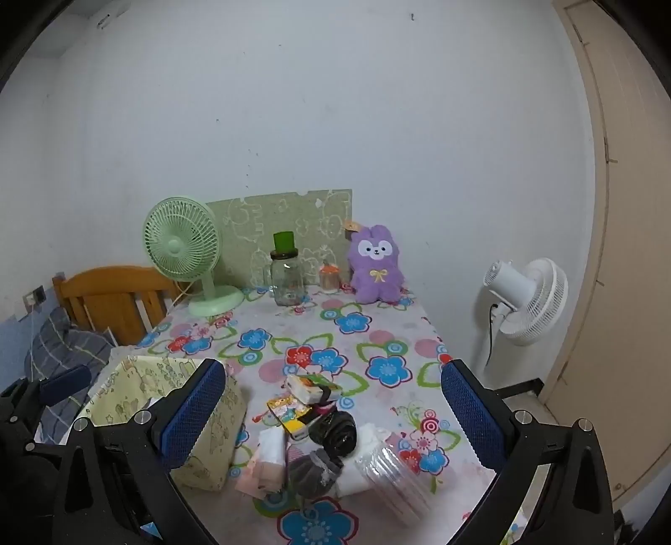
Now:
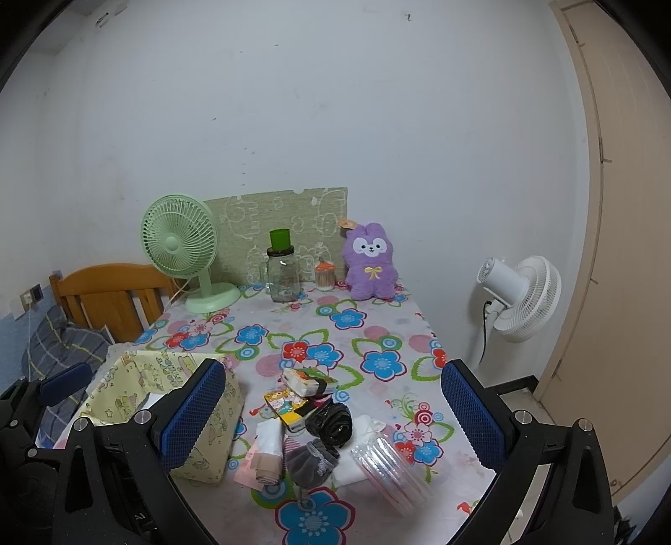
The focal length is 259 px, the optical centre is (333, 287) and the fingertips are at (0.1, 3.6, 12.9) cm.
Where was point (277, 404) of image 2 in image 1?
[280, 411]
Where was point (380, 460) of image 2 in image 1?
[385, 470]
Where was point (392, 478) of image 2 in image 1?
[397, 488]
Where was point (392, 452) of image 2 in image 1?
[397, 462]
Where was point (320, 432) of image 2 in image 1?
[324, 442]
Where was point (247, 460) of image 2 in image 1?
[249, 469]
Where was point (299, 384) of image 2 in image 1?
[303, 391]
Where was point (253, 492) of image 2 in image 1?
[255, 501]
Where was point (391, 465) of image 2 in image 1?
[395, 475]
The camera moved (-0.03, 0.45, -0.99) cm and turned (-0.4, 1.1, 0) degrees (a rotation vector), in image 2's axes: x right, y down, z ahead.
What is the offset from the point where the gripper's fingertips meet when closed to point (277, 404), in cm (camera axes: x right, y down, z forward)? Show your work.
In image 1: (280, 411)
Lens distortion: too large to triangulate
Depth by eye ≈ 33.4 cm
Right of the camera ≈ -7.9 cm
Down from the camera ≈ 16.6 cm
Offset = (right, down, depth) - fingertips = (-7.9, 16.6, 33.4) - (0.1, 3.6, 12.9) = (-8.0, 13.0, 20.5) cm
Between the fingers? no
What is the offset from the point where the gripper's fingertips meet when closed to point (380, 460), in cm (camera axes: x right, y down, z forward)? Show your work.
In image 1: (385, 470)
Lens distortion: too large to triangulate
Depth by eye ≈ 22.9 cm
Right of the camera ≈ 5.0 cm
Down from the camera ≈ 18.5 cm
Offset = (right, down, depth) - fingertips = (5.0, 18.5, 22.9) - (0.1, 3.6, 12.9) = (4.9, 14.9, 10.0) cm
Between the fingers? no
